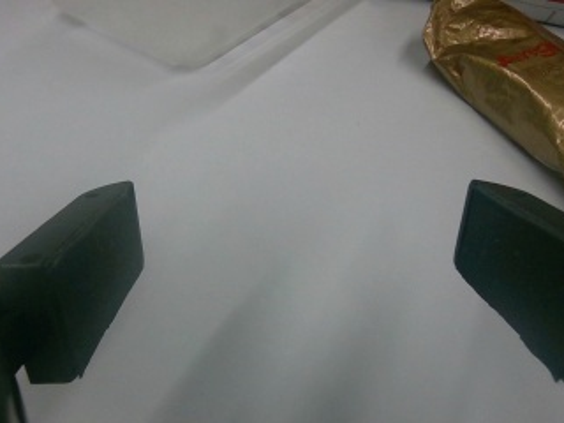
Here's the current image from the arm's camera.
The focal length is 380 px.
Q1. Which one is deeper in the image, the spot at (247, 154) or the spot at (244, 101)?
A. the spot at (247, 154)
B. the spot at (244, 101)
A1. B. the spot at (244, 101)

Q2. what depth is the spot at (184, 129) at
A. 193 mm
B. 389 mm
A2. A. 193 mm

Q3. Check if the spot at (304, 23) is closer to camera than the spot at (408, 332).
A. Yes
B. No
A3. B. No

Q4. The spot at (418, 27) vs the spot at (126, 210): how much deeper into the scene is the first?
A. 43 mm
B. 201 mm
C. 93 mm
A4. B. 201 mm

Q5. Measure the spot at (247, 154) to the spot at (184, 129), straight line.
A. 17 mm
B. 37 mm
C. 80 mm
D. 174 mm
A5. B. 37 mm

